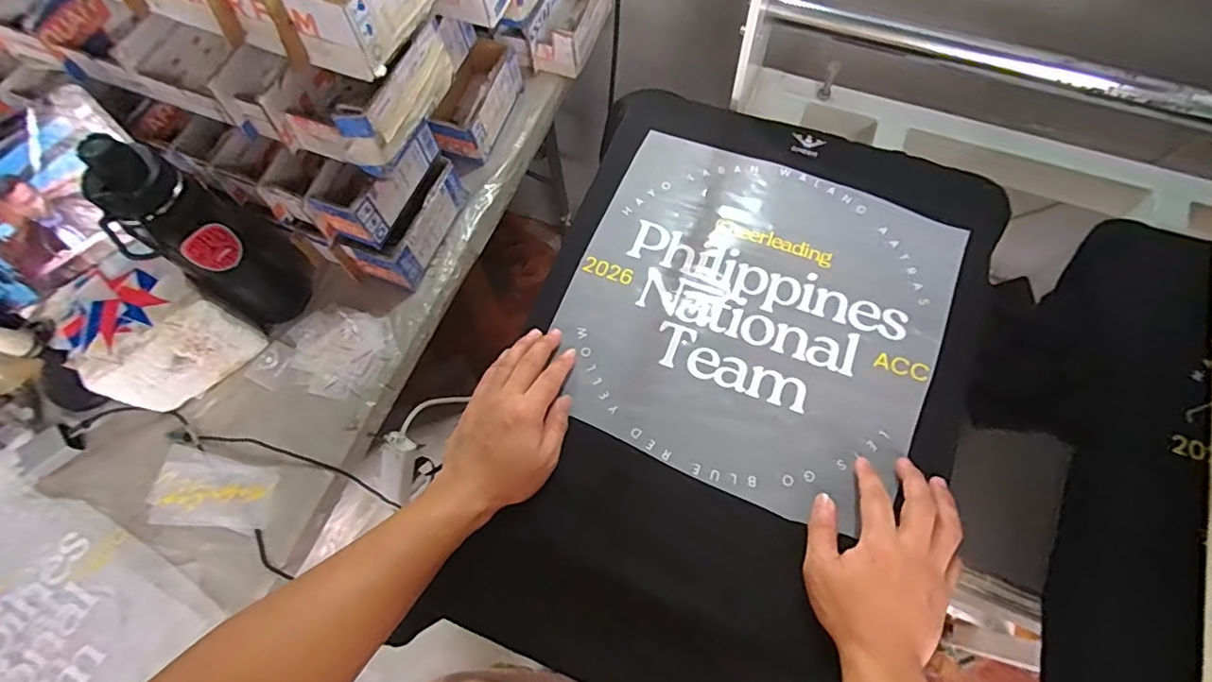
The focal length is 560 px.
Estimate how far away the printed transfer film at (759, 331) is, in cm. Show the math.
Endpoints: (573, 267), (926, 397)
Real size ≈ 36.7 cm
Size in pixels = √((926 − 573)² + (397 − 267)²) = 376 px
Depth = focal length × real size / size in pixels = 560 × 36.7 / 376 = 54.7 cm
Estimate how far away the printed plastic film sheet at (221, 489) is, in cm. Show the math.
Endpoints: (152, 484), (268, 513)
Real size ≈ 13.5 cm
Size in pixels = √((268 − 152)² + (513 − 484)²) = 120 px
Depth = focal length × real size / size in pixels = 560 × 13.5 / 120 = 63.0 cm
